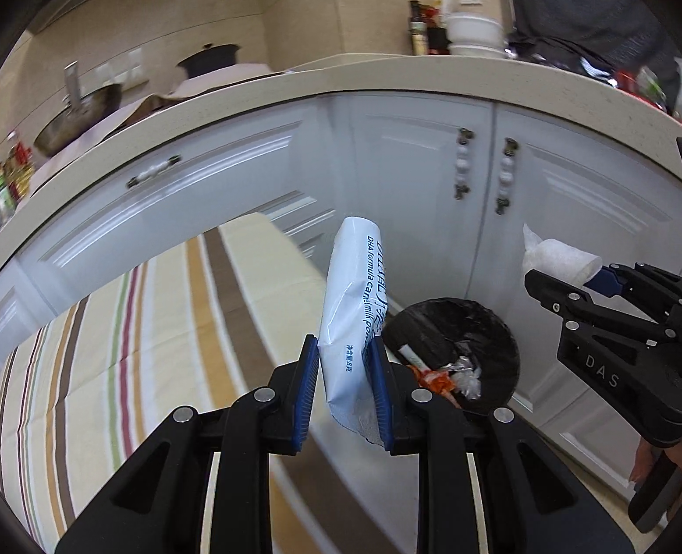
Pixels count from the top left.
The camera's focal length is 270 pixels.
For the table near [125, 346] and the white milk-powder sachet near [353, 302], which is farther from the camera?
The table.
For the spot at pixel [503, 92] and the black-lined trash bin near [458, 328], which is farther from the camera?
The black-lined trash bin near [458, 328].
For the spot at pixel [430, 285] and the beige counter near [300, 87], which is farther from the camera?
The spot at pixel [430, 285].
